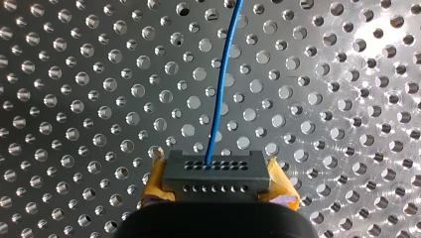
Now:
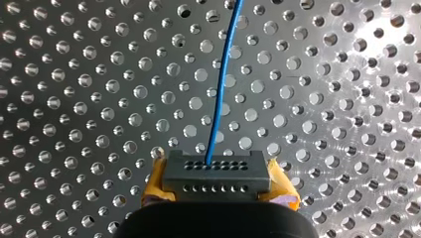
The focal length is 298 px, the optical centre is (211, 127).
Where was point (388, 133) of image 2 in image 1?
[387, 134]
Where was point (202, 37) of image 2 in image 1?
[200, 35]
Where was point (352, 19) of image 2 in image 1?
[352, 19]
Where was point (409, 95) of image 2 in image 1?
[408, 96]
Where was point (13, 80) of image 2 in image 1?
[9, 78]
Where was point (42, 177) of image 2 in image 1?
[38, 175]
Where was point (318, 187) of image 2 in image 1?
[315, 188]
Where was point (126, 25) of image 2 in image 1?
[124, 23]
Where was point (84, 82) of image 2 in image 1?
[81, 80]
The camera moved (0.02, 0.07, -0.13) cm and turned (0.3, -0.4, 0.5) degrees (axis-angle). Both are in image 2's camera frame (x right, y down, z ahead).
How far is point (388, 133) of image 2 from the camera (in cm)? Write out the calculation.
Same point in image 1: (387, 134)
Lens distortion: small
Without the rotation = (387, 134) rotated by (-0.3, 0.4, -0.5) degrees = (390, 134)
Shift in x = 390 - 388 = 2 px, too small to triangulate
Depth by eye ≈ 20.4 cm
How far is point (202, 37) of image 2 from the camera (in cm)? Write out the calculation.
Same point in image 1: (200, 35)
Lens distortion: small
Without the rotation = (200, 35) rotated by (-0.3, 0.4, -0.5) degrees = (201, 37)
Shift in x = 201 - 202 = -1 px, too small to triangulate
Depth by eye ≈ 20.6 cm
